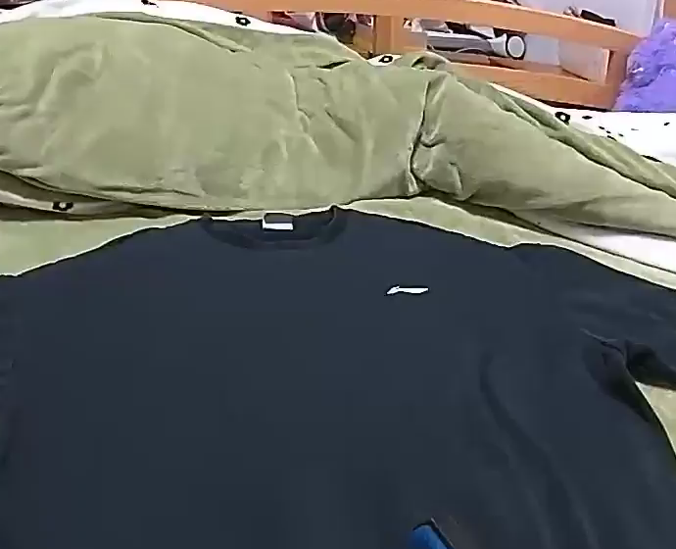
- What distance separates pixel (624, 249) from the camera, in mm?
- Somewhere near 779 millimetres.
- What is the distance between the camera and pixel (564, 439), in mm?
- 449 millimetres from the camera.
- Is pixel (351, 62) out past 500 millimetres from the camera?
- yes
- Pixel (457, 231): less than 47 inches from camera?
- yes
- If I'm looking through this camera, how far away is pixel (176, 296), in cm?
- It's roughly 55.6 centimetres from the lens.
